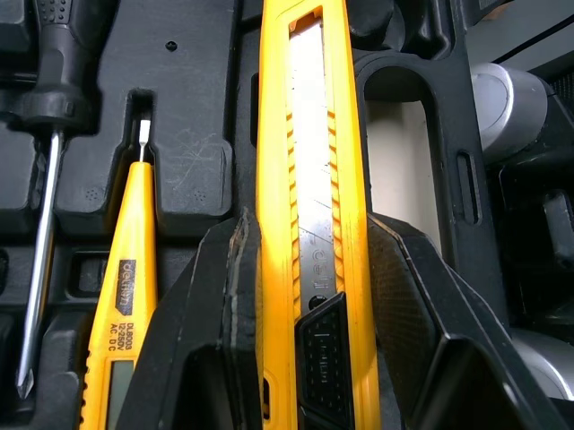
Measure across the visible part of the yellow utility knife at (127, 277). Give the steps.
True span ~ 1.5 cm
Edges: (105, 272), (156, 284)
Span in the image = sqrt((156 - 105)**2 + (284 - 272)**2) = 52 px
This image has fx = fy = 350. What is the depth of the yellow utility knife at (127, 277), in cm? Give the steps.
Distance = focal length * true span / span in the image = 350 * 1.5 / 52 = 10.1 cm
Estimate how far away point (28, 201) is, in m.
0.104
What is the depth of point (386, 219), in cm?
9.1
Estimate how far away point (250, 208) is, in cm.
11.4
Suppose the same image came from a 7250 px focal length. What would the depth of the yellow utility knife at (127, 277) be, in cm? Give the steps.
Distance = focal length * true span / span in the image = 7250 * 1.5 / 52 = 209.1 cm
